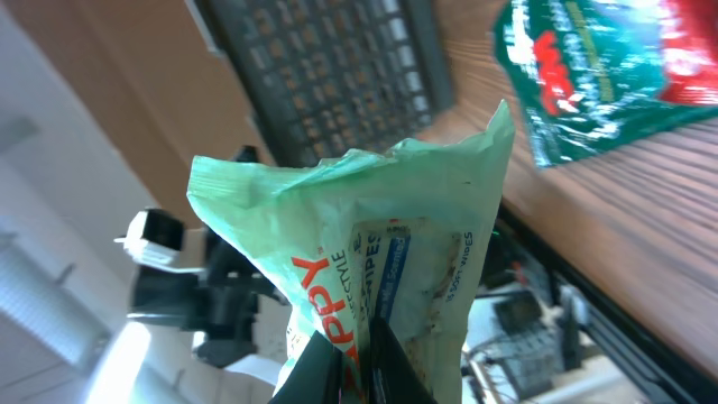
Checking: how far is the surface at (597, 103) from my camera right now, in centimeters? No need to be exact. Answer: 23 centimeters
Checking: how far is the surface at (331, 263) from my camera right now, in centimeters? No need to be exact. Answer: 7 centimeters
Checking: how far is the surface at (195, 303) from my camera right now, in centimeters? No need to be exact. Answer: 40 centimeters
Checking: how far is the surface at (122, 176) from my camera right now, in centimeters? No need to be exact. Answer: 212 centimeters
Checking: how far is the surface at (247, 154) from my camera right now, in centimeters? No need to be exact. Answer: 37 centimeters
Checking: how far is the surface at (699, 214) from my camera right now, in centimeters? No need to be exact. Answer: 21 centimeters
